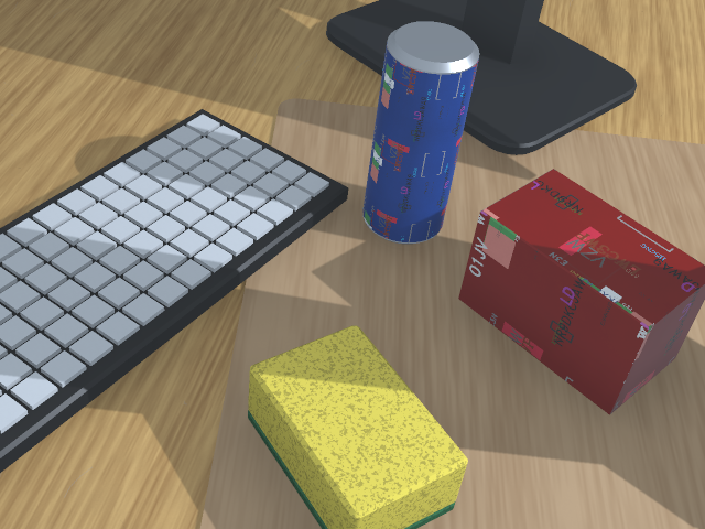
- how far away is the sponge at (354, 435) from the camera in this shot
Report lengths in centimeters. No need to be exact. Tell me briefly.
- About 45 centimeters from the camera.
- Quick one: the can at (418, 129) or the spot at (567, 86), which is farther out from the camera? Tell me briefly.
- The spot at (567, 86), I'd say.
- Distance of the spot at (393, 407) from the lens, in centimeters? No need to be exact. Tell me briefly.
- Somewhere near 47 centimeters.
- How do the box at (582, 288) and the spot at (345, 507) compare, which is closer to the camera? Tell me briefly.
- It's the spot at (345, 507).
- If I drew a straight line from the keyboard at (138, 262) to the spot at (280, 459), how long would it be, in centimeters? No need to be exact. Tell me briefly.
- ~15 centimeters
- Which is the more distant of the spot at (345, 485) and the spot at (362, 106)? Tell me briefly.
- That's the spot at (362, 106).
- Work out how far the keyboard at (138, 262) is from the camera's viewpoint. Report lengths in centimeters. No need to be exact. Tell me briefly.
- That's 56 centimeters.
